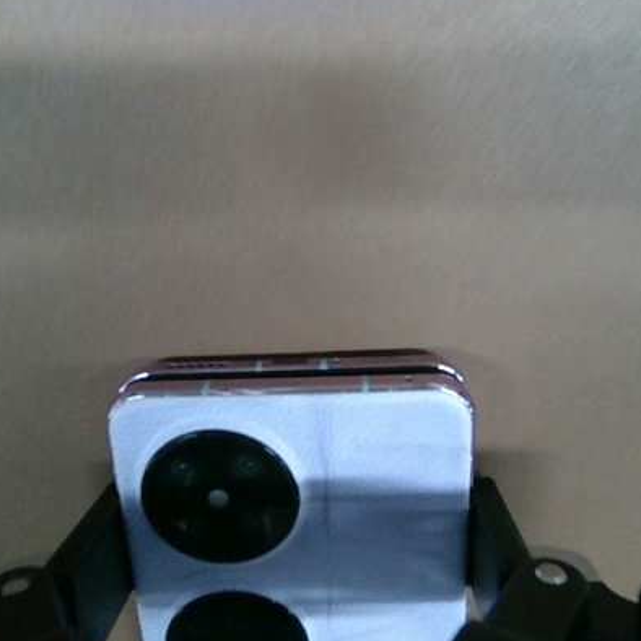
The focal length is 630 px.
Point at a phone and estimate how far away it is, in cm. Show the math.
Position in the image: (295, 485)
Edge pixels: (121, 502), (467, 502)
Size in pixels = 467 - 121 = 346 px
Physical size: about 7.0 cm
Distance from the camera = focal length * physical size / size in pixels = 630 * 7.0 / 346 = 12.7 cm
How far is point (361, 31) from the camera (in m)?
0.117
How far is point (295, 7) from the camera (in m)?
0.115
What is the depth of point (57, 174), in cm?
12.3
